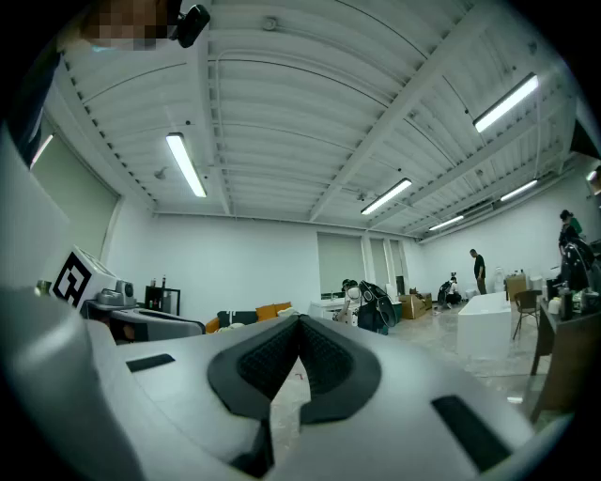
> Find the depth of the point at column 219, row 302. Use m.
Looks like 2.48 m.
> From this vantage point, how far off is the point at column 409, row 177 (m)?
About 2.06 m from the camera.
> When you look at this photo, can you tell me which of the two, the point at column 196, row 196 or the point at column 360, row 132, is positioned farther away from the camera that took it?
The point at column 196, row 196 lies farther out.
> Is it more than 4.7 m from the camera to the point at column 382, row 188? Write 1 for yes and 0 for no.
0
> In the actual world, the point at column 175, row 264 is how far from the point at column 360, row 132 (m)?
About 3.92 m.
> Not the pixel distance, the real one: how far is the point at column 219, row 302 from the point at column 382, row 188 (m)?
~3.90 m
